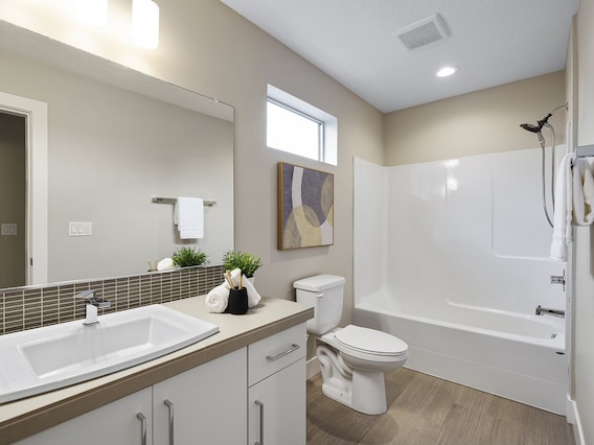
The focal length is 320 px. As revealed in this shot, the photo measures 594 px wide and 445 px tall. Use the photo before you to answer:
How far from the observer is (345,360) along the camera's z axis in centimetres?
215

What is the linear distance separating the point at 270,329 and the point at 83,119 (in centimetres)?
116

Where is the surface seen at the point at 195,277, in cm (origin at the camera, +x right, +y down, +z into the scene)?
(-55, 29, 167)

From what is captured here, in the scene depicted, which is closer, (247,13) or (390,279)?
(247,13)

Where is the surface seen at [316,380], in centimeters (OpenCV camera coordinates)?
(15, 126, 253)

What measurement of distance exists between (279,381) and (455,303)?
2438 millimetres

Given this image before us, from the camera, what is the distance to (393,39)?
2.20 meters

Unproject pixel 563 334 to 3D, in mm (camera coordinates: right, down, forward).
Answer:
(1925, 815, 2376)

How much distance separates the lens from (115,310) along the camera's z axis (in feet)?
4.42

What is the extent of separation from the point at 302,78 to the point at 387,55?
0.66 meters

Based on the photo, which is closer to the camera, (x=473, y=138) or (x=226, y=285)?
(x=226, y=285)

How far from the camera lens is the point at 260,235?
2084 millimetres

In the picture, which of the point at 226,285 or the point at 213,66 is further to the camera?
the point at 213,66

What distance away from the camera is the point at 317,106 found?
8.44 ft

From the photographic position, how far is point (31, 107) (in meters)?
1.14

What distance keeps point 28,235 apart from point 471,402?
2769 mm

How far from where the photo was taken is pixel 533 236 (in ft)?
9.20

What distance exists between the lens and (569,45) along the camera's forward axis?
87.7 inches

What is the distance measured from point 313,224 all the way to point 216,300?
4.18ft

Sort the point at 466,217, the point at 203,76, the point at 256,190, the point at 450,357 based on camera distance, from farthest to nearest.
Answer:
the point at 466,217 → the point at 450,357 → the point at 256,190 → the point at 203,76

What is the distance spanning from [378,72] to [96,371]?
9.06 feet

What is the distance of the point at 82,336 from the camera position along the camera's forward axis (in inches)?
42.8

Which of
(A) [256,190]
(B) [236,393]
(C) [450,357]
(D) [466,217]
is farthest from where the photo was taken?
(D) [466,217]
